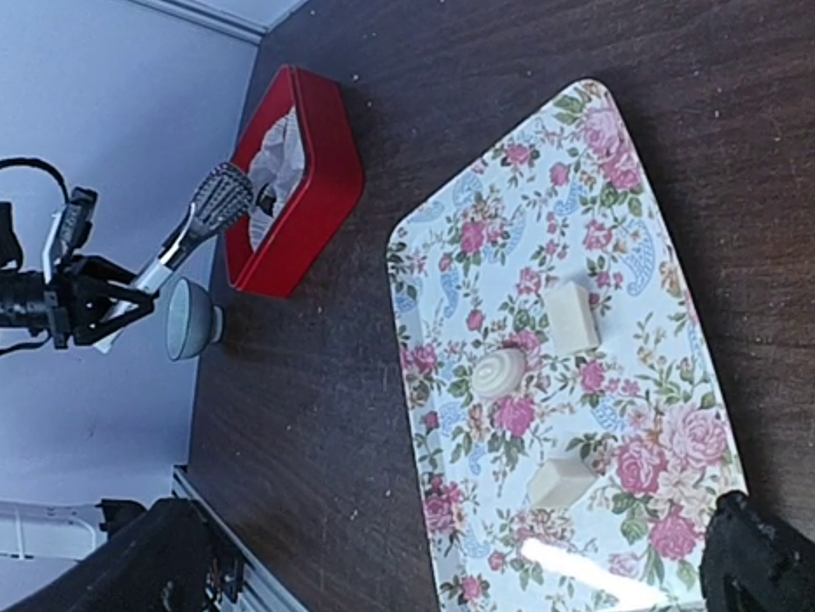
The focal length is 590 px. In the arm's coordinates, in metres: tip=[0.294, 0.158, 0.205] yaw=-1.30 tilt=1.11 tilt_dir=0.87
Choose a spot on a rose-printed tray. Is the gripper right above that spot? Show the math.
Rose-printed tray: at (558, 207)
Where the gripper would land: (797, 464)
Error right in the image ~ -0.113 m
Error up in the image ~ 0.158 m
Image right, in the arm's axes = (cos(yaw), sin(yaw)) = (cos(-1.30), sin(-1.30)) = (0.267, -0.964)
Image up, in the arm's axes = (-sin(yaw), cos(yaw)) = (0.964, 0.267)
Move = error right * image right + error up * image up = -0.113 * (0.267, -0.964) + 0.158 * (0.964, 0.267) = (0.122, 0.151) m
New position = tip + move = (0.294, 0.158) + (0.122, 0.151) = (0.416, 0.309) m
Distance to move = sqrt(0.122**2 + 0.151**2) = 0.194 m
Lined up (within 0.02 m)? 0.194 >= 0.02, so no
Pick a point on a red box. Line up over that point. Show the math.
Red box: at (320, 203)
Where the gripper would land: (797, 464)
Error right in the image ~ -0.346 m
Error up in the image ~ 0.239 m
Image right, in the arm's axes = (cos(yaw), sin(yaw)) = (cos(-1.30), sin(-1.30)) = (0.267, -0.964)
Image up, in the arm's axes = (-sin(yaw), cos(yaw)) = (0.964, 0.267)
Move = error right * image right + error up * image up = -0.346 * (0.267, -0.964) + 0.239 * (0.964, 0.267) = (0.138, 0.397) m
New position = tip + move = (0.294, 0.158) + (0.138, 0.397) = (0.432, 0.555) m
Distance to move = sqrt(0.138**2 + 0.397**2) = 0.420 m
Lined up before moving (within 0.02 m)? 0.420 >= 0.02, so no
